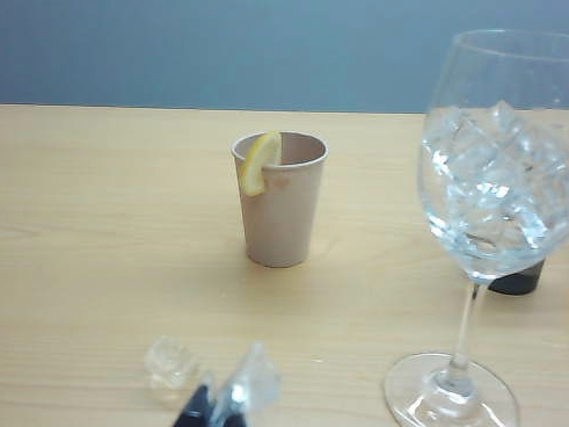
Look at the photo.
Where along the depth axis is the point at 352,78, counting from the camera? It's about 78.1 cm away.
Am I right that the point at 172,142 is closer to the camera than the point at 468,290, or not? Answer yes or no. No.
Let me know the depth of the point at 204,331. 35.4 cm, roughly.
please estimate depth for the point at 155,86 Estimated at 77.9 cm.
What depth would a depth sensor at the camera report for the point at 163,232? 46.6 cm, roughly.
